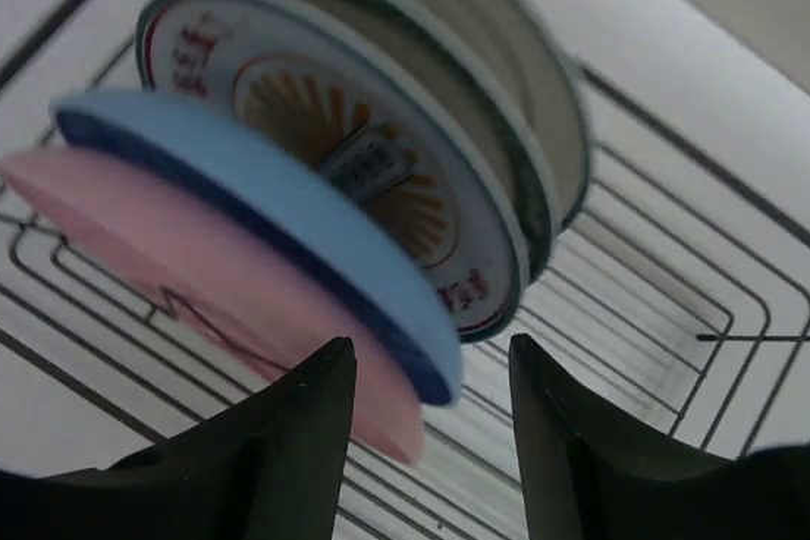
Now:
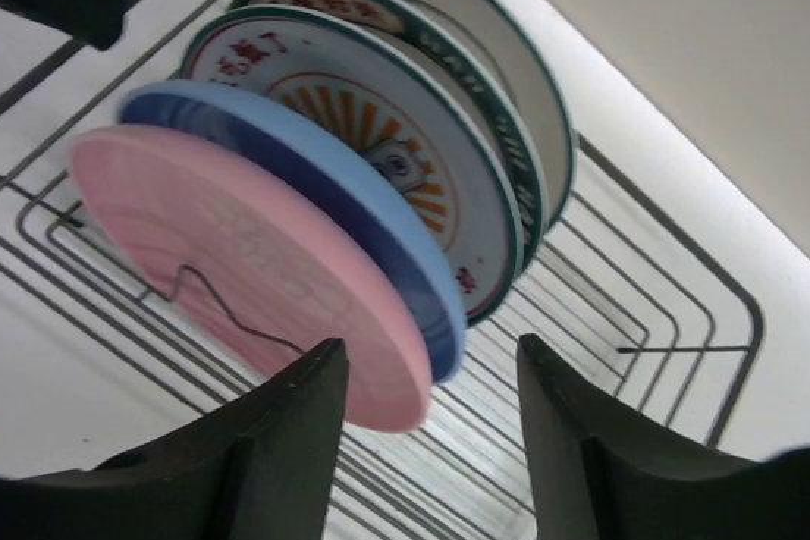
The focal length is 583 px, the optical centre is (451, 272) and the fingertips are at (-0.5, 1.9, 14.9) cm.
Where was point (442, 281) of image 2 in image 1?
[419, 309]
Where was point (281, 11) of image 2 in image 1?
out of view
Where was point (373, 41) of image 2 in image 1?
[298, 14]
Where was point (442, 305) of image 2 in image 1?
[413, 341]
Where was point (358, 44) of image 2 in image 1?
[286, 19]
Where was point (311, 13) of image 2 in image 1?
out of view
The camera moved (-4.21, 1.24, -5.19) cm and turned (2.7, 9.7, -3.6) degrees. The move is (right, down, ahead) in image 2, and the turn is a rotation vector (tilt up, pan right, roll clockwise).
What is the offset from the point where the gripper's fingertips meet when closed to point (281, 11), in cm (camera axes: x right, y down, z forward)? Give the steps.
Match in image 1: out of view, so can't triangulate
Depth by eye: about 22.6 cm
Right of the camera: about -6.7 cm
Down from the camera: about -10.3 cm
Offset = (right, down, depth) - fingertips = (-6.7, -10.3, 22.6) - (-0.5, 1.9, 14.9) = (-6.2, -12.2, 7.7) cm
Between the fingers? no
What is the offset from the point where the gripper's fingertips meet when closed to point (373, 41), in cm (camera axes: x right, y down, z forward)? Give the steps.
Match in image 1: (298, 14)
Lens distortion: small
Corrected for the turn = (298, 14) rotated by (-2.7, -9.7, 3.6) degrees = (208, 20)
Shift in x = 208 - 373 = -165 px
Pixels from centre = 208 - 451 = -243 px
Depth = (focal length * move right - pixels from centre * move ahead) / shift = (583 * (-4.21) - (-243) * (-5.19)) / (-165) = (-2454.43 - 1261.17) / (-165) = -3715.6 / (-165) = 22.5 cm
Right of the camera = (x - centre x) * depth / focal length = (373 - 451) * 22.5 / 583 = -3.0 cm
Down from the camera = (y - centre y) * depth / focal length = (41 - 272) * 22.5 / 583 = -8.9 cm
Offset = (right, down, depth) - fingertips = (-3.0, -8.9, 22.5) - (-0.5, 1.9, 14.9) = (-2.5, -10.8, 7.6) cm
Between the fingers? no
